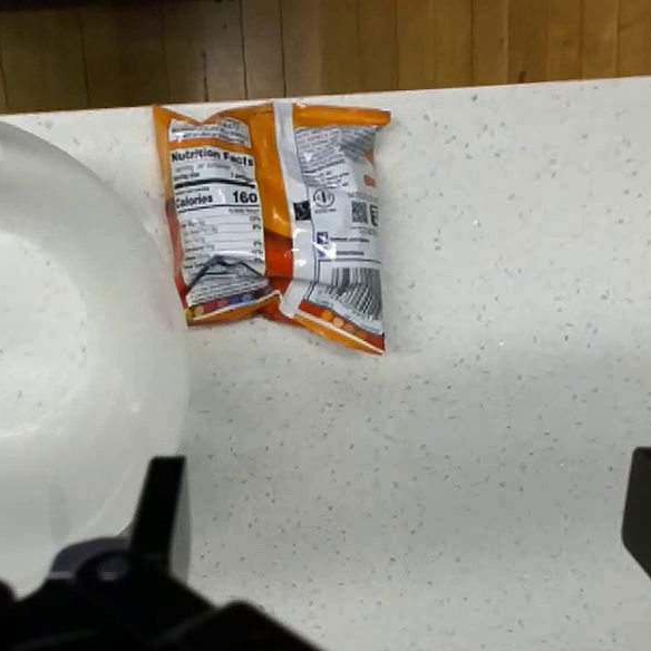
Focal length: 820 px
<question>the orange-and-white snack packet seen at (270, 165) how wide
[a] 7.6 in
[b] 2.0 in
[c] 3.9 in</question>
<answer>c</answer>
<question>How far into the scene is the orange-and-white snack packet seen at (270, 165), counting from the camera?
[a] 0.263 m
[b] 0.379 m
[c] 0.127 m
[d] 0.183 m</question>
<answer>b</answer>
